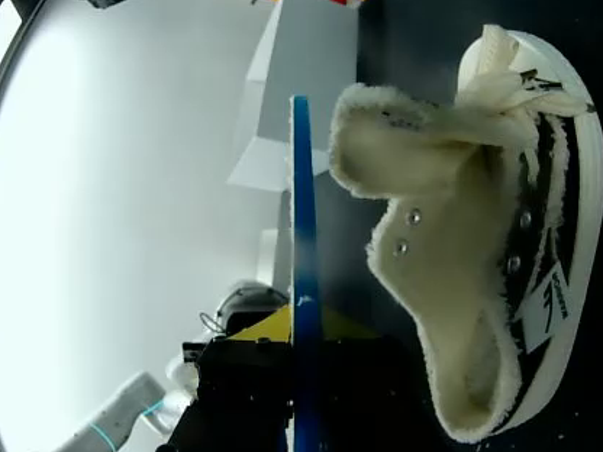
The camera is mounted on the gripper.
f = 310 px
The camera is separated from the spot at column 74, row 209 by one hundred thirty-two centimetres.
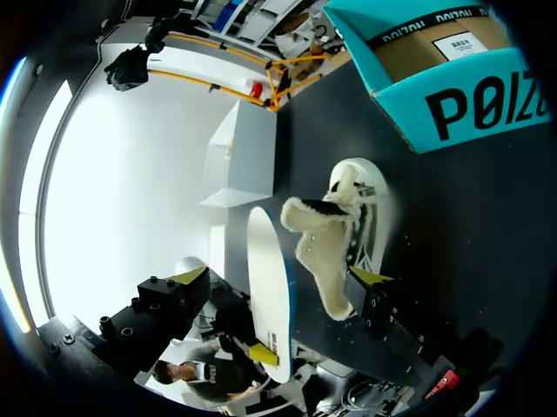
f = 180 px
The camera is separated from the insole at column 265, row 278 by nineteen centimetres.
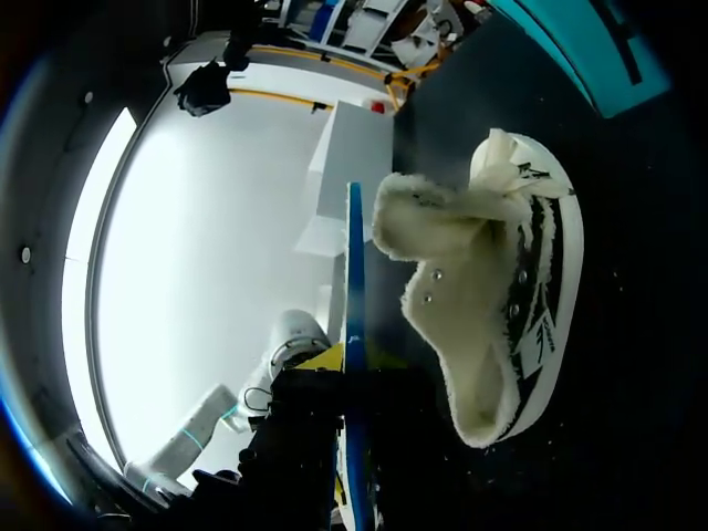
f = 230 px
The camera is separated from the shoe at column 503, row 322 by ten centimetres.
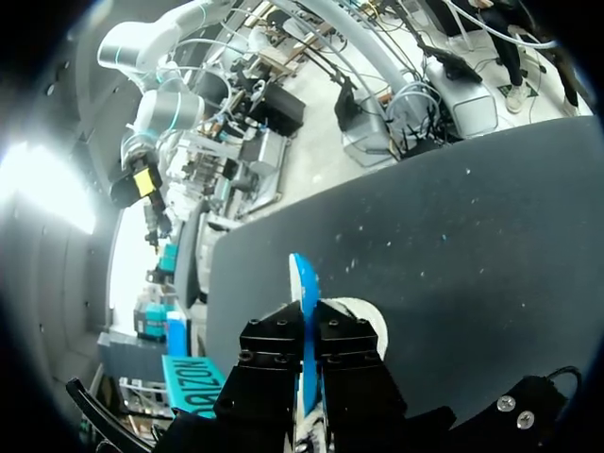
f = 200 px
The camera is separated from the insole at column 304, row 277 by eleven centimetres.
